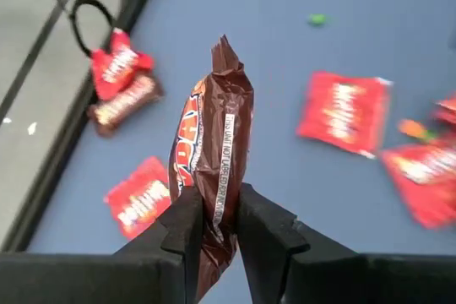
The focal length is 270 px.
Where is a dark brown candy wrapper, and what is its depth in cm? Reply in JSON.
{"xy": [209, 153], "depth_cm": 9.7}
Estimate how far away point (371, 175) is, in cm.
26.7
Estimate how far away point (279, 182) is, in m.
0.28
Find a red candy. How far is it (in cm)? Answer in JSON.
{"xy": [347, 100], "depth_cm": 28.4}
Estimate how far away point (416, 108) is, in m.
0.28
